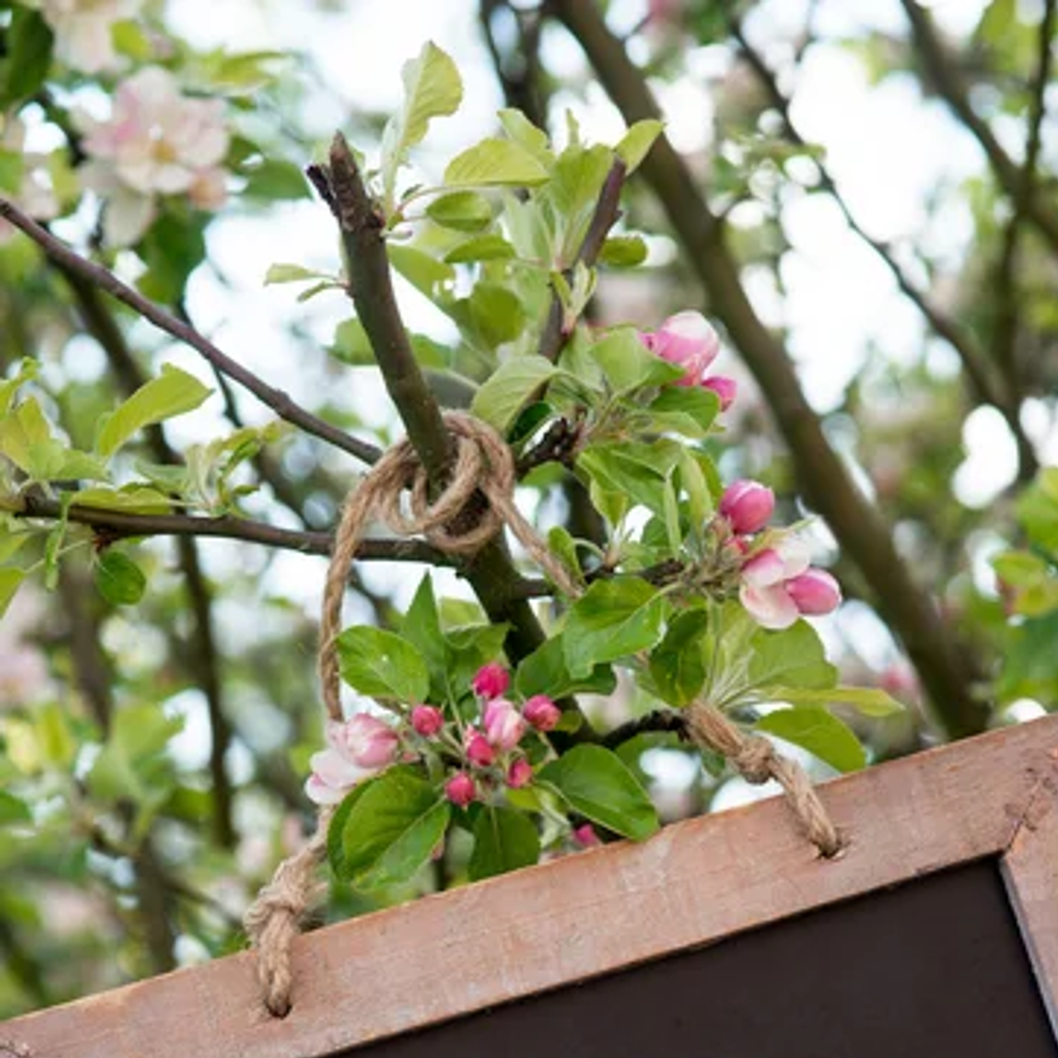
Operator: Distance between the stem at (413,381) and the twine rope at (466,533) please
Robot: 5.2 cm
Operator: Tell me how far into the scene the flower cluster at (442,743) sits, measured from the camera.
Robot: 95.8 cm
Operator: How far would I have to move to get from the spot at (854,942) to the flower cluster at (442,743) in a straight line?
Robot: 13.2 cm
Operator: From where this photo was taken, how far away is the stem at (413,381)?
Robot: 96.6 cm
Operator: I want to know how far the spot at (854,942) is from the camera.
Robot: 95.1 cm
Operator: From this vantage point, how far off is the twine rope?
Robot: 99.5 cm
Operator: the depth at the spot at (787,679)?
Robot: 99.9 cm
